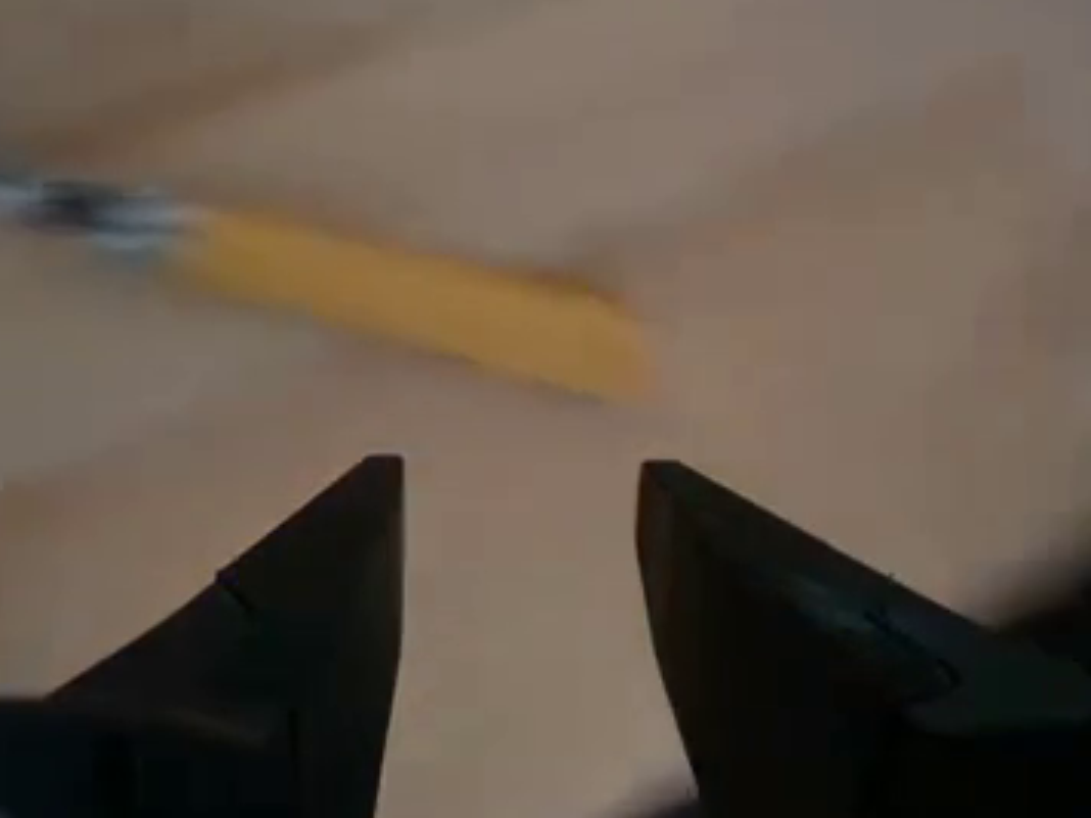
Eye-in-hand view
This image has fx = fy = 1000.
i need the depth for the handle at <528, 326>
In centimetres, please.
19.1 centimetres

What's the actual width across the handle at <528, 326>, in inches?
0.7 inches

